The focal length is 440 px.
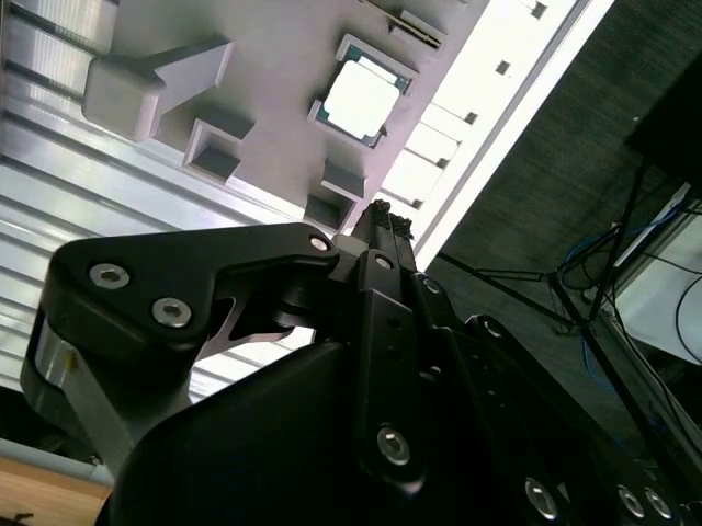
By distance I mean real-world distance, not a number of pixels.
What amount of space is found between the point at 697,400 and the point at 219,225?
1.91m

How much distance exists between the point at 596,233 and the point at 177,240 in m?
1.44

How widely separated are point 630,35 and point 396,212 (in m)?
1.02

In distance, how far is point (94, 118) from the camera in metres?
0.19

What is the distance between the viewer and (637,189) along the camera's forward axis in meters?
1.16

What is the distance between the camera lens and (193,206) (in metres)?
0.37

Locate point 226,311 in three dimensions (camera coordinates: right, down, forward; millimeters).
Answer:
(-27, 11, 97)

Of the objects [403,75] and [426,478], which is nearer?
[426,478]

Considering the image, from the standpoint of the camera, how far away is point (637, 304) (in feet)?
4.13

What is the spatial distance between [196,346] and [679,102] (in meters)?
1.35

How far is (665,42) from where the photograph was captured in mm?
1019

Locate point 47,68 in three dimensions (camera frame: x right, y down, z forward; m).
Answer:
(-0.222, -0.142, 0.317)

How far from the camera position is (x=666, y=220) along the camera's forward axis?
994mm

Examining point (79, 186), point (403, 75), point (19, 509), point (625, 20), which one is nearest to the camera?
point (403, 75)

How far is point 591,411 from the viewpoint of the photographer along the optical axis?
1.70 m

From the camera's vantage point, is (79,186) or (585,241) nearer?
(79,186)

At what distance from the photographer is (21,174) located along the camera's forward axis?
1.188 feet

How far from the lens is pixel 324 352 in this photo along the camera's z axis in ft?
0.28

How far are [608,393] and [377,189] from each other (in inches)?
67.08

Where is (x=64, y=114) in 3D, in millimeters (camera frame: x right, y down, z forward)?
(-222, -114, 335)

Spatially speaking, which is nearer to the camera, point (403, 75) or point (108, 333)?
point (108, 333)

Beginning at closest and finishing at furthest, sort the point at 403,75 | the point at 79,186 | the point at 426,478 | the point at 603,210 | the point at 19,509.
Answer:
1. the point at 426,478
2. the point at 403,75
3. the point at 79,186
4. the point at 19,509
5. the point at 603,210

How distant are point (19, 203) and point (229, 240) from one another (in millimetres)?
387
